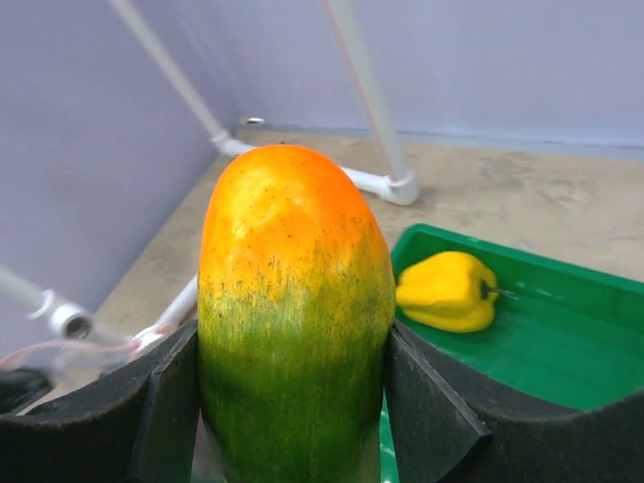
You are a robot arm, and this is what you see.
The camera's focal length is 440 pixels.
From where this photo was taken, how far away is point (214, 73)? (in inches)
About 31.6 inches
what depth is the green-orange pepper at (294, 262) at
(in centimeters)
About 10.5 centimeters
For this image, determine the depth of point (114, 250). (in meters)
About 0.716 meters
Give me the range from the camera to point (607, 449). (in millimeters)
About 42 millimeters
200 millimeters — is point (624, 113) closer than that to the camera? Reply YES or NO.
NO
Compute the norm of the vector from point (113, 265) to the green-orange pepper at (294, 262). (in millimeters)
About 708 millimeters
